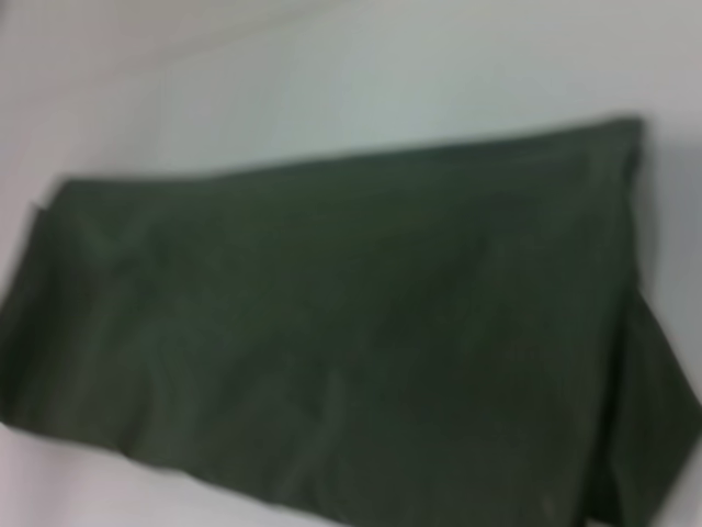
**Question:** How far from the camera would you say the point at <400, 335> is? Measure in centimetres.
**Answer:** ~34.9 cm.

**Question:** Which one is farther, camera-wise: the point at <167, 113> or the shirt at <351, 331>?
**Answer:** The point at <167, 113>.

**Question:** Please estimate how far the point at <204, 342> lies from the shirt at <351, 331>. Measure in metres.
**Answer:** ~0.117 m.

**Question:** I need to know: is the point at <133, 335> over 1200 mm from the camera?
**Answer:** No.

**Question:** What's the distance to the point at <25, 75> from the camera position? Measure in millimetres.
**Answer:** ~796 mm.

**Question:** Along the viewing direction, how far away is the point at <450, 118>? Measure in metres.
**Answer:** ~0.387 m.

